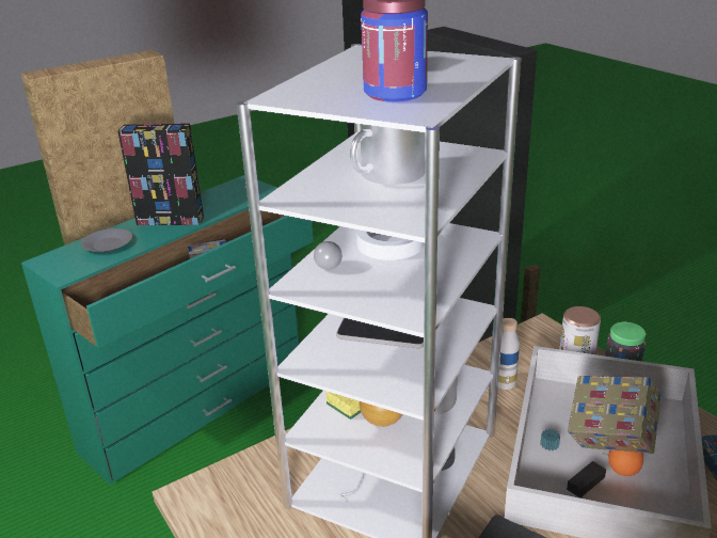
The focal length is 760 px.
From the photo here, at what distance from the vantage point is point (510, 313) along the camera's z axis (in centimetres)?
287.8

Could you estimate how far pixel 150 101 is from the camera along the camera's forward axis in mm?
2634

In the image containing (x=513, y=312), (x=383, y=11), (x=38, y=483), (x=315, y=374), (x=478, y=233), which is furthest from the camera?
(x=513, y=312)

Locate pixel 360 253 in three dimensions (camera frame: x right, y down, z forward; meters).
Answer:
(0.002, -0.024, 1.183)

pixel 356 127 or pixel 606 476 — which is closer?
pixel 356 127

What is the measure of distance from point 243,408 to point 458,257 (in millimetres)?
1794

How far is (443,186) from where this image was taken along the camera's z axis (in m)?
1.052

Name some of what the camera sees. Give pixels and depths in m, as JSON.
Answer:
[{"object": "bottle", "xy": [509, 354], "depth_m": 1.506}, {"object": "can", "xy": [579, 330], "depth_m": 1.553}]

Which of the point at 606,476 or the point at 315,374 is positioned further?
the point at 606,476

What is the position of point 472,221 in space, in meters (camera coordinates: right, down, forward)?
(0.412, -0.172, 2.779)

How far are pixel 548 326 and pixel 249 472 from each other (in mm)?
765

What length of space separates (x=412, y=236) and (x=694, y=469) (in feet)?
2.341

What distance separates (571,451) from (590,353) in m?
0.267

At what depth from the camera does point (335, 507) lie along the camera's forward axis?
1.285 m

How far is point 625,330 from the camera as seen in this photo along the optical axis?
152.4 cm

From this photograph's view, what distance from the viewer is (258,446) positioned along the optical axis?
1.428 m

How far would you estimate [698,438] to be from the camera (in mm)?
1302

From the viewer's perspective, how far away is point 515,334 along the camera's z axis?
1499mm
